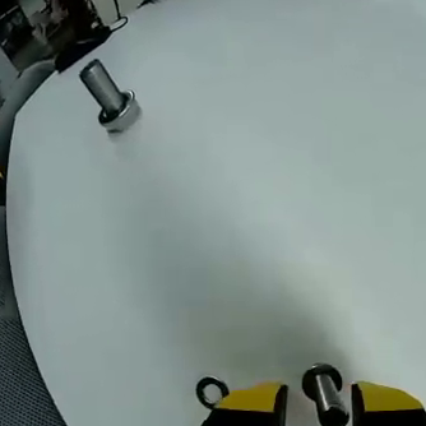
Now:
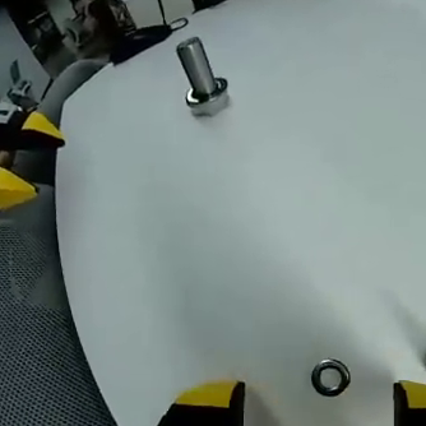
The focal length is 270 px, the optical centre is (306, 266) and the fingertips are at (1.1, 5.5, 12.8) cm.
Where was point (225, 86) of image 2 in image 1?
[132, 99]
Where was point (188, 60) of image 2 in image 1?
[91, 82]
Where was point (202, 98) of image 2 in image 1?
[112, 115]
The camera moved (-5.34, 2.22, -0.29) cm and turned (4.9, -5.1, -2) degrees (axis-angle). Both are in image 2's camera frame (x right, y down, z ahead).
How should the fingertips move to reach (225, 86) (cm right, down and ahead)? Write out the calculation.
In image 1: (132, 99)
Lens distortion: too large to triangulate
Depth by eye ≈ 17.4 cm
Right of the camera ≈ -6.6 cm
Down from the camera ≈ -14.6 cm
Offset = (right, down, depth) - fingertips = (-6.6, -14.6, 17.4) - (1.1, 5.5, 12.8) = (-7.7, -20.1, 4.6) cm
Would closing now pinch that exact spot? no
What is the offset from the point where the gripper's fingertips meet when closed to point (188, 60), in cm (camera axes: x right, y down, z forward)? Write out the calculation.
In image 1: (91, 82)
Lens distortion: too large to triangulate
Depth by eye ≈ 13.6 cm
Right of the camera ≈ -8.5 cm
Down from the camera ≈ -14.8 cm
Offset = (right, down, depth) - fingertips = (-8.5, -14.8, 13.6) - (1.1, 5.5, 12.8) = (-9.6, -20.3, 0.8) cm
Would closing now pinch that exact spot? no
